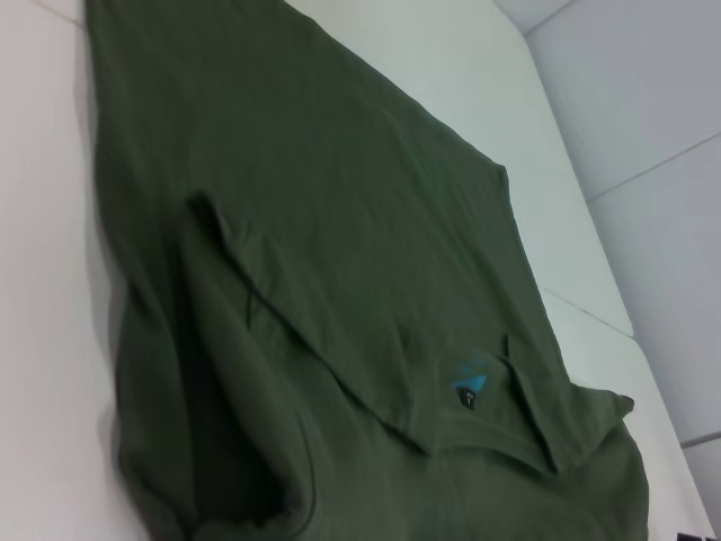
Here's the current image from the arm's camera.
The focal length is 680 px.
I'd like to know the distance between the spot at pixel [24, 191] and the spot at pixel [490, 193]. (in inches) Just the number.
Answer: 19.6
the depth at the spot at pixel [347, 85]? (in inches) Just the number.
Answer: 21.8
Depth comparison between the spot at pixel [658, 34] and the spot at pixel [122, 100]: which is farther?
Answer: spot at pixel [658, 34]
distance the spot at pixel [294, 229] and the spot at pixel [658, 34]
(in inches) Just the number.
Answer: 33.2
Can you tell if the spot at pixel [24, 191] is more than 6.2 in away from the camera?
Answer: Yes.
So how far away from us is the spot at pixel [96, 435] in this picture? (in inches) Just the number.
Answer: 10.3
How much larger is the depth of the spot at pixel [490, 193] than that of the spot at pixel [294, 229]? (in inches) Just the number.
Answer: 11.1
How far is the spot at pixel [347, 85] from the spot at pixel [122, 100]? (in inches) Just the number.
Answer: 9.6
